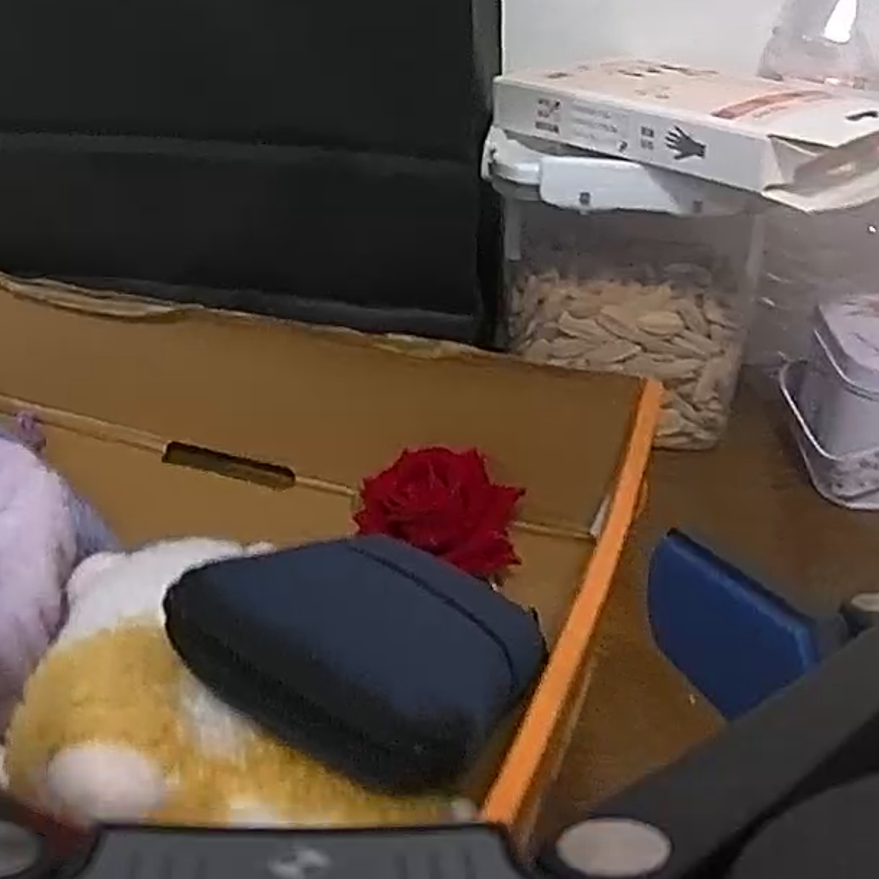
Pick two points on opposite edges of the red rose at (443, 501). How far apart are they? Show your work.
Actual size ≈ 4.8 cm
Endpoints: (373, 475), (508, 525)
Size in pixels = √((508 - 373)² + (525 - 475)²) = 144 px
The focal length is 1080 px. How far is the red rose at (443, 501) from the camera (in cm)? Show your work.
Distance = focal length × actual size / size in pixels = 1080 × 4.8 / 144 = 36.0 cm
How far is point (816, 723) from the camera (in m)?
0.068
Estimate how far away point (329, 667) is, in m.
0.198
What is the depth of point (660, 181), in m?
0.373
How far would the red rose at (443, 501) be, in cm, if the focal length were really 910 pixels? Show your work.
Distance = focal length × actual size / size in pixels = 910 × 4.8 / 144 = 30.3 cm
